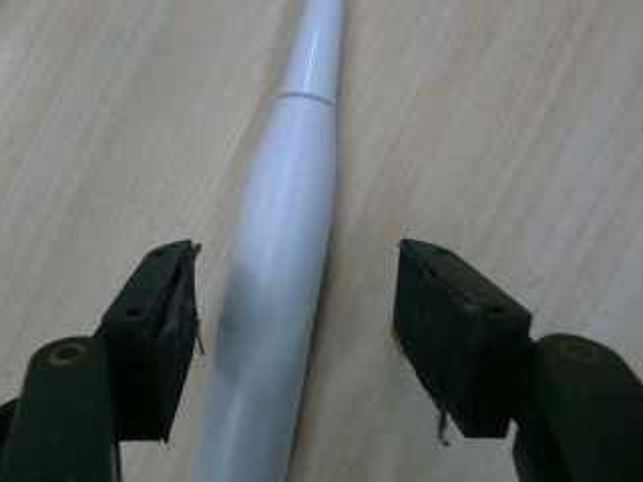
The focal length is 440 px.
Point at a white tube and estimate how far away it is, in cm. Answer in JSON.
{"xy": [252, 396], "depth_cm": 10.8}
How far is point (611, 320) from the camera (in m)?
0.116
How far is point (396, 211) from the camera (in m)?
0.124
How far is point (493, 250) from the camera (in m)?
0.121
